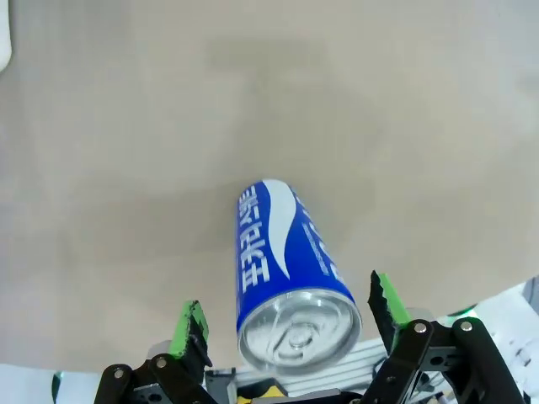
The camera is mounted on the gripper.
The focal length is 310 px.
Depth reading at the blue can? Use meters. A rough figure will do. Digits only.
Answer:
0.11
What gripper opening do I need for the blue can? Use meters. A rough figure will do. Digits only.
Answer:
0.05
